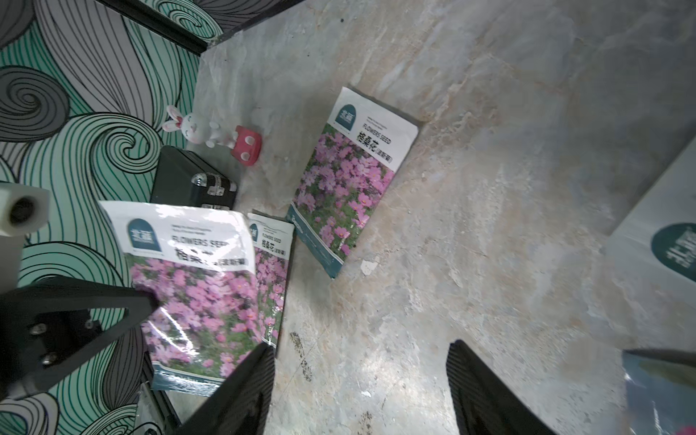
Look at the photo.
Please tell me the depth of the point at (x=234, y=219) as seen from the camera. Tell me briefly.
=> Relative to the camera, the point at (x=234, y=219) sits at a depth of 0.17 m.
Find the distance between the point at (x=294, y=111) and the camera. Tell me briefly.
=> From the lens, the point at (x=294, y=111) is about 0.34 m away.
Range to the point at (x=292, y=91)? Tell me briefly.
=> From the lens, the point at (x=292, y=91) is about 0.34 m away.
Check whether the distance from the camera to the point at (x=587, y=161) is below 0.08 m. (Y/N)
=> N.
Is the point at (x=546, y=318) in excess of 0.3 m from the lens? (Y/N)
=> N.
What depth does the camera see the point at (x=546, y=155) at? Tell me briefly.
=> The point at (x=546, y=155) is at a depth of 0.17 m.
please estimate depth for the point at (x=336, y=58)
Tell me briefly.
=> The point at (x=336, y=58) appears at a camera distance of 0.30 m.
